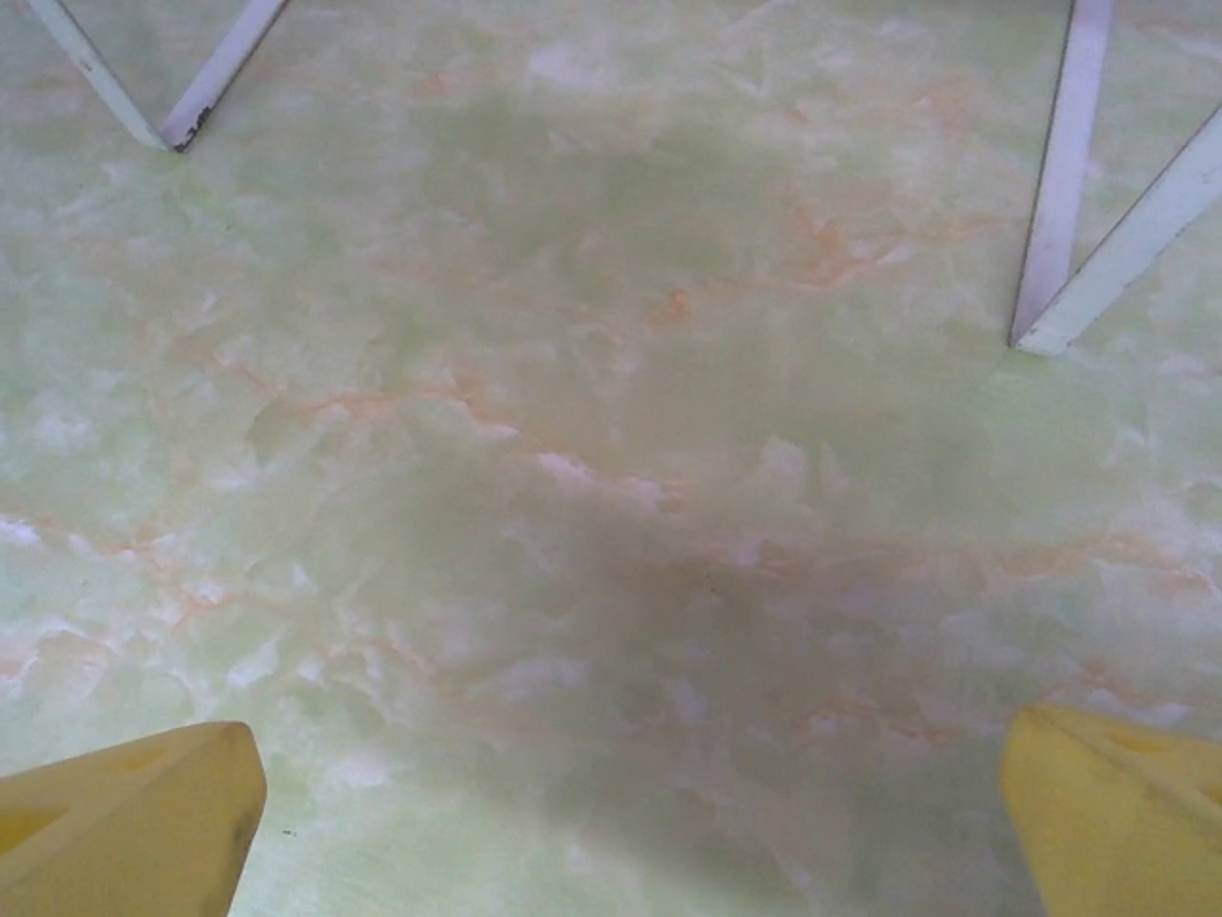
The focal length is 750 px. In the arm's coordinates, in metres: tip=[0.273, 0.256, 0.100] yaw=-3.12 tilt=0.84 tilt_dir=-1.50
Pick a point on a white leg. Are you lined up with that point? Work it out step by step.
White leg: pixel (1186, 190)
Where the gripper would land if lowered vertically: (652, 765)
Error right in the image ≈ 0.109 m
Error up in the image ≈ 0.099 m
Image right, in the arm's axes = (cos(yaw), sin(yaw)) = (cos(-3.12), sin(-3.12)) = (-1.000, -0.022)
Image up, in the arm's axes = (-sin(yaw), cos(yaw)) = (0.022, -1.000)
Move = error right · image right + error up · image up = 0.109 · (-1.000, -0.022) + 0.099 · (0.022, -1.000) = (-0.107, -0.101) m
Goal = tip + move = (0.273, 0.256) + (-0.107, -0.101) = (0.166, 0.155) m
Length of the move = √((-0.107)² + (-0.101)²) = 0.147 m
Lined up (within 0.02 m)? 0.147 ≥ 0.02, so no
